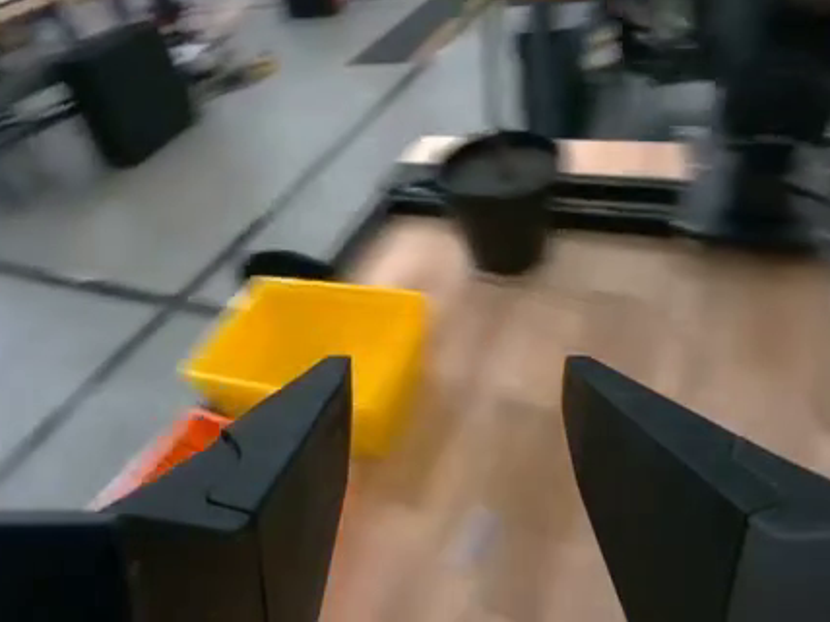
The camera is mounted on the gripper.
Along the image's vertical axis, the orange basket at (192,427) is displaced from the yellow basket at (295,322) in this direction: down.
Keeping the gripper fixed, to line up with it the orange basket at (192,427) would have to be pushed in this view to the right.
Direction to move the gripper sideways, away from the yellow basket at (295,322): right.
